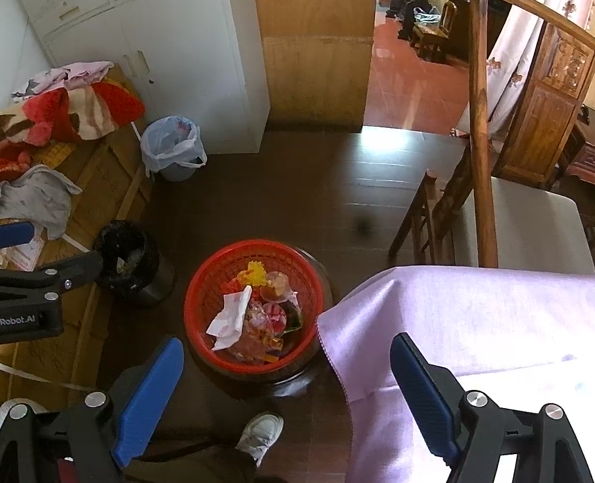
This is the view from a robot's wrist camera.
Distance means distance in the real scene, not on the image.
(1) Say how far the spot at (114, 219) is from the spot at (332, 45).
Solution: 121.6 centimetres
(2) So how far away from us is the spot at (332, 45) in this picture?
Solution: 120.4 centimetres
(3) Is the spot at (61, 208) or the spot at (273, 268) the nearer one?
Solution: the spot at (273, 268)
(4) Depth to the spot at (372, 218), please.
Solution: 119.6 centimetres
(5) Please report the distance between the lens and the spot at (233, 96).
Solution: 108.9 centimetres
